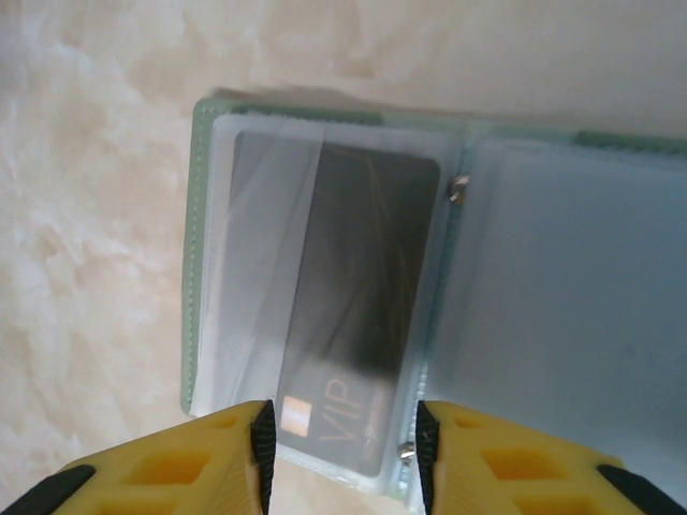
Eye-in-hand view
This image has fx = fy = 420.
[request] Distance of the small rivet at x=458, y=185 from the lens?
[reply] Its depth is about 9.7 centimeters.
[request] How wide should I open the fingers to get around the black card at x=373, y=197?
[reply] I'd put it at 3.2 centimeters.
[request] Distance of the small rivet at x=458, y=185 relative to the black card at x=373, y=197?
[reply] Roughly 2.0 centimeters.
